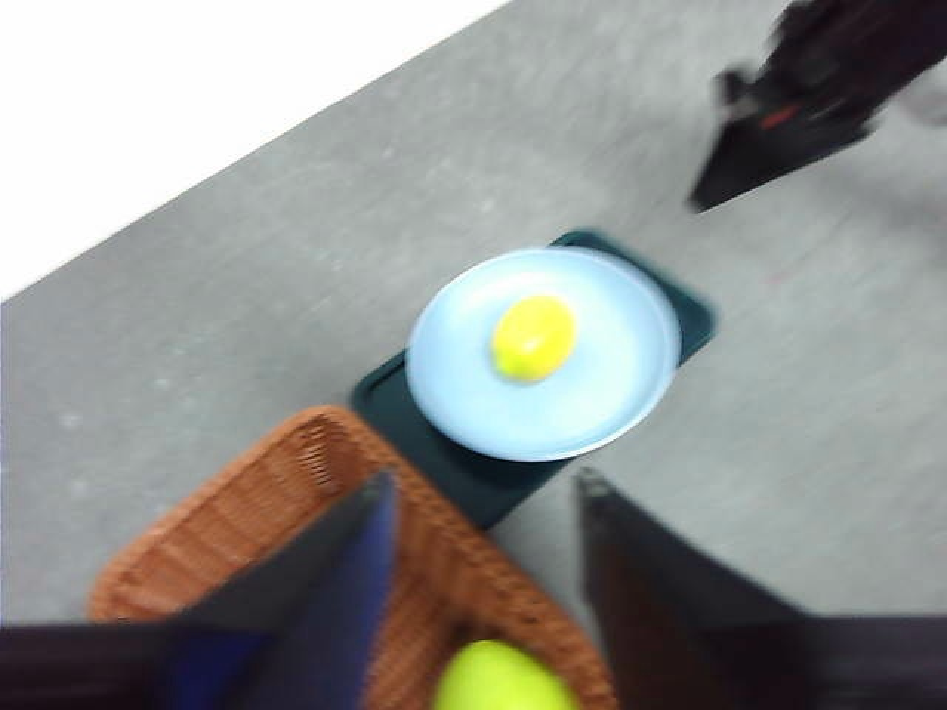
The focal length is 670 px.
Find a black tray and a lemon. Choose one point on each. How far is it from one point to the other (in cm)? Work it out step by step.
Black tray: at (484, 487), depth ~ 47.5 cm
Lemon: at (534, 336), depth ~ 48.9 cm
Difference across the image ~ 11.3 cm
Depth difference = 48.9 - 47.5 = 1.4 cm
Total distance = sqrt(difference across the image**2 + depth difference**2) = sqrt(11.3**2 + 1.4**2) = 11.4 cm
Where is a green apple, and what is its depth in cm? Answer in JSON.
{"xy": [491, 676], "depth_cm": 32.9}
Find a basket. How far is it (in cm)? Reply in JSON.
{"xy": [459, 592], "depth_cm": 40.9}
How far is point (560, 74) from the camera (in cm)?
76.9
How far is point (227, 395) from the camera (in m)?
0.564
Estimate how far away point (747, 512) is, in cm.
44.2
